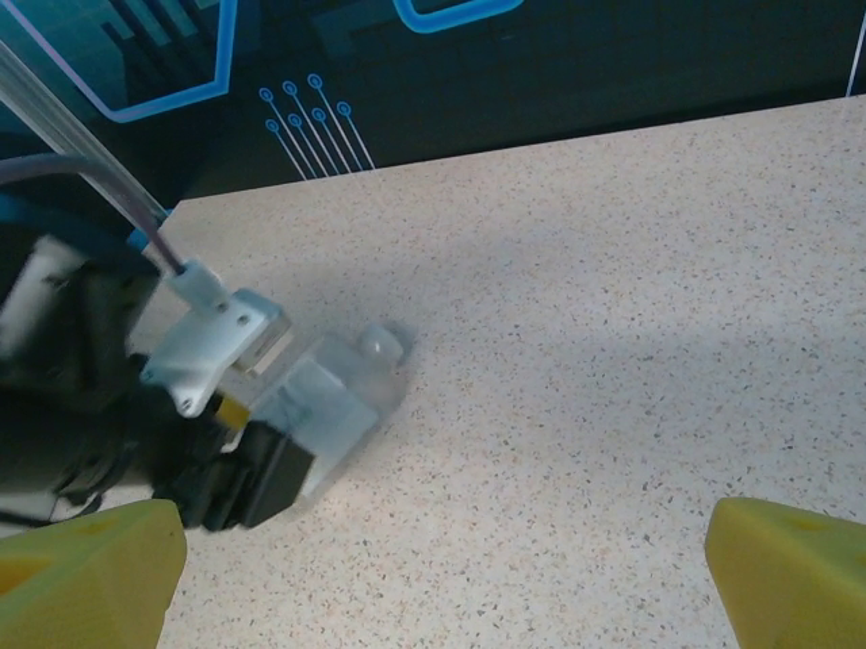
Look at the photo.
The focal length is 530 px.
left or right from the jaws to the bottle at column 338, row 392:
left
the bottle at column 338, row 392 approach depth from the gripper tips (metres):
0.293
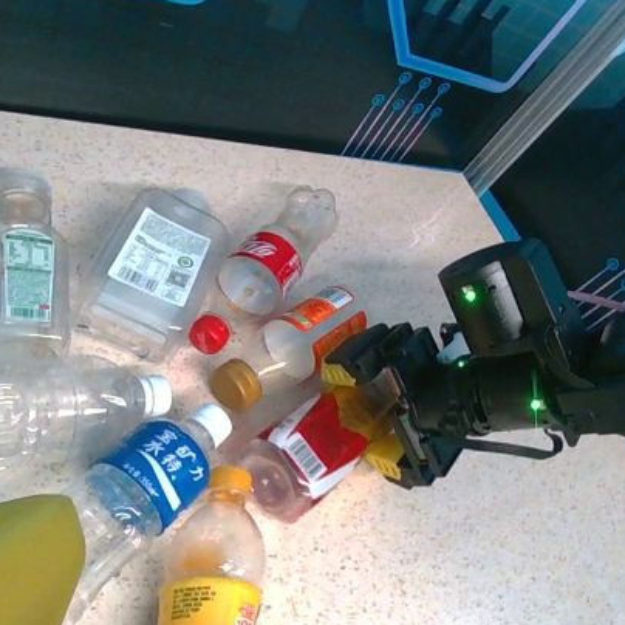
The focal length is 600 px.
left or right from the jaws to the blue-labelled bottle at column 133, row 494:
left
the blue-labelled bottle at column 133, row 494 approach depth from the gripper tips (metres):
0.198
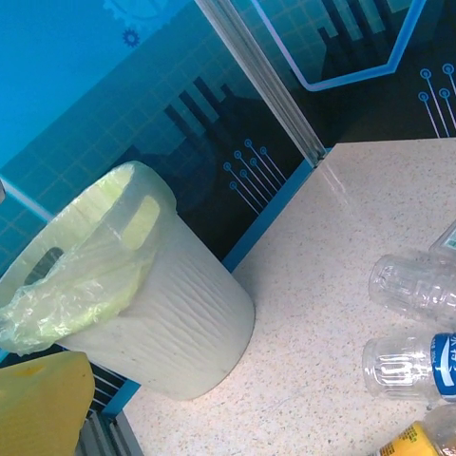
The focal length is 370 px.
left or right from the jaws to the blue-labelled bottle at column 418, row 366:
right
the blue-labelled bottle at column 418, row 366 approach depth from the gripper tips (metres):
0.190
